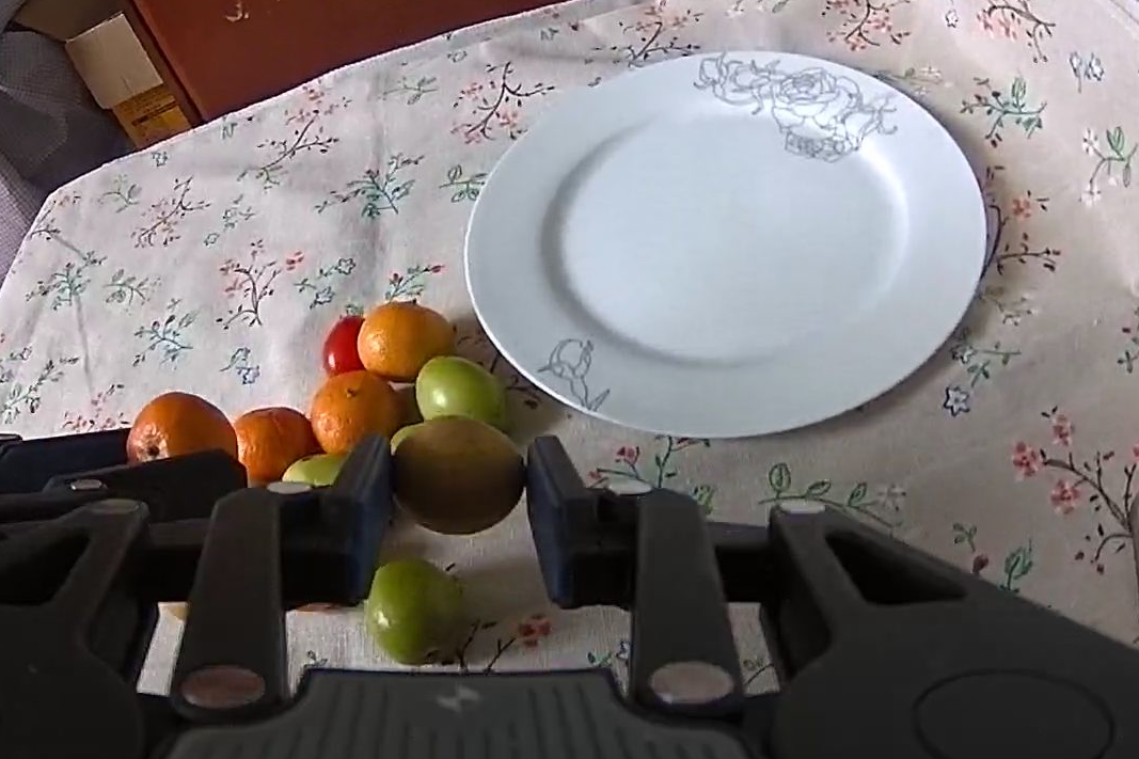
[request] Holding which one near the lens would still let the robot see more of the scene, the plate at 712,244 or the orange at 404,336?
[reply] The orange
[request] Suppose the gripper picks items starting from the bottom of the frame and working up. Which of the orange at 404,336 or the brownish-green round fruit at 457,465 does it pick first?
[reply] The brownish-green round fruit
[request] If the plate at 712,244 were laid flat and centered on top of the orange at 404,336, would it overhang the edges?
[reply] Yes
